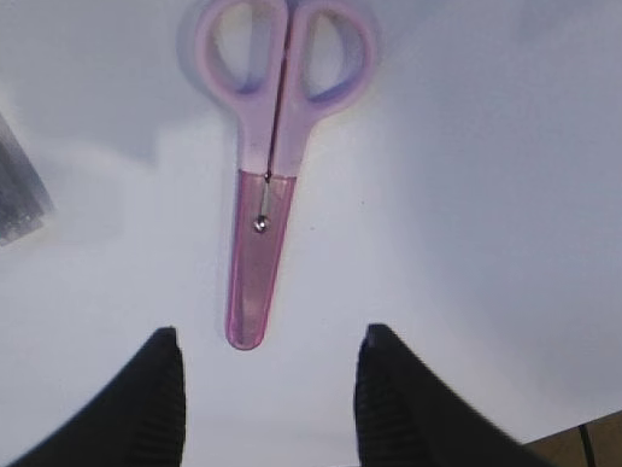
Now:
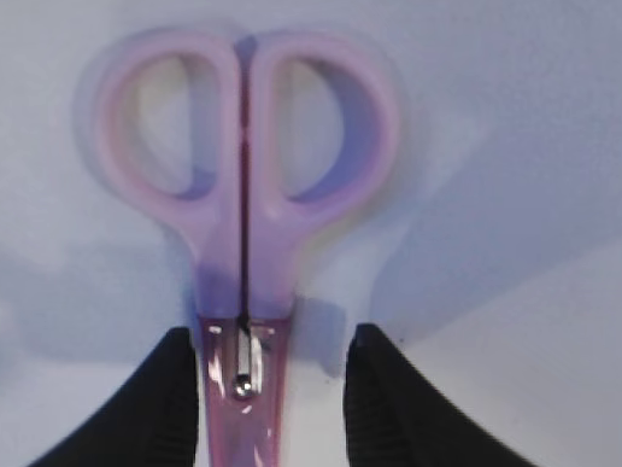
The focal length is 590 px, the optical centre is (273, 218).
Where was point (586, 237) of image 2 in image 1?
[478, 142]
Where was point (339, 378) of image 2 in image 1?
[320, 226]
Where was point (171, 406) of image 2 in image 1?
on the gripper
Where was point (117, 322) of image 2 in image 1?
[183, 175]
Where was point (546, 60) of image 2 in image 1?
[463, 29]
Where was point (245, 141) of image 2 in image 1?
[285, 58]
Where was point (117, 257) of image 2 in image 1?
[190, 130]
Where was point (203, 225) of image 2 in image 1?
[251, 110]
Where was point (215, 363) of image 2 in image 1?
[245, 205]
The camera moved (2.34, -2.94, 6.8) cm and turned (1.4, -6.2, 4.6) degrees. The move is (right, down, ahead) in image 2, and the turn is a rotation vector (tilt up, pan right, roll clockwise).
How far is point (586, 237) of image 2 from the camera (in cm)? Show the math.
Match in image 1: (478, 142)
Lens distortion: small
Without the rotation = (478, 142) rotated by (-1.4, 6.2, -4.6) degrees = (545, 134)
Parallax in y = 134 - 237 = -103 px
Pixels from centre = 134 - 218 = -84 px
Depth = (focal length * move down - pixels from centre * move ahead) / parallax = (590 * (-2.94) - (-84) * 6.8) / (-103) = (-1734.6 - (-571.2)) / (-103) = -1163.4 / (-103) = 11.3 cm
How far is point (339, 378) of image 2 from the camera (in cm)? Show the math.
Match in image 1: (320, 226)
Lens distortion: small
Without the rotation = (320, 226) rotated by (-1.4, 6.2, -4.6) degrees = (386, 234)
Parallax in y = 234 - 378 = -144 px
Pixels from centre = 234 - 218 = 16 px
Depth = (focal length * move down - pixels from centre * move ahead) / parallax = (590 * (-2.94) - 16 * 6.8) / (-144) = (-1734.6 - 108.8) / (-144) = -1843.4 / (-144) = 12.8 cm
